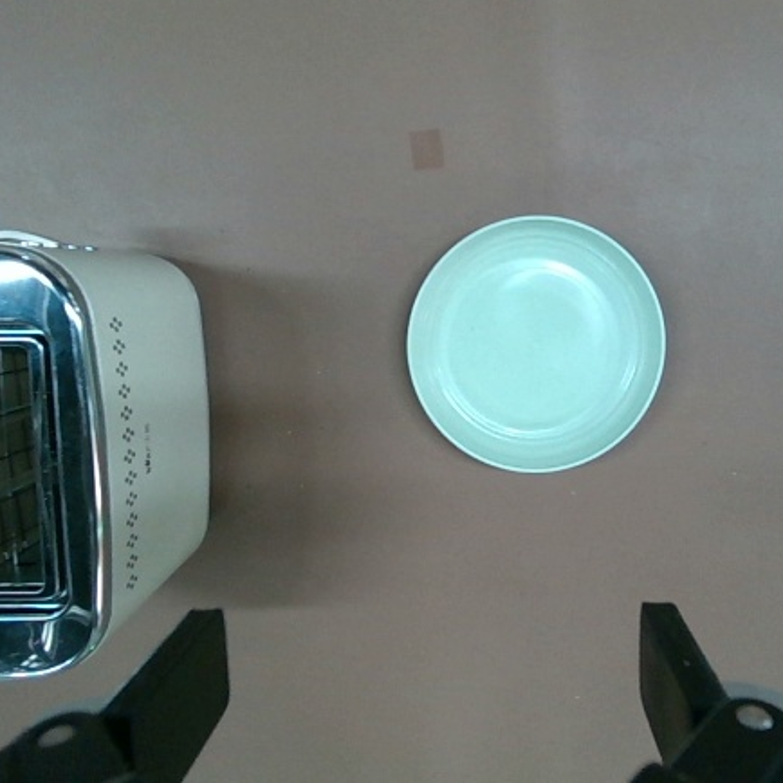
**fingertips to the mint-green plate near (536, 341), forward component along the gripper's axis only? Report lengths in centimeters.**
39.7 cm

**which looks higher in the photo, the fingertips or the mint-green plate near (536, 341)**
the mint-green plate near (536, 341)

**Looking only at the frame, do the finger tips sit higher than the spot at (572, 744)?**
yes

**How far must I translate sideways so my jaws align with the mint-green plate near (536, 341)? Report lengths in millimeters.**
53 mm to the right

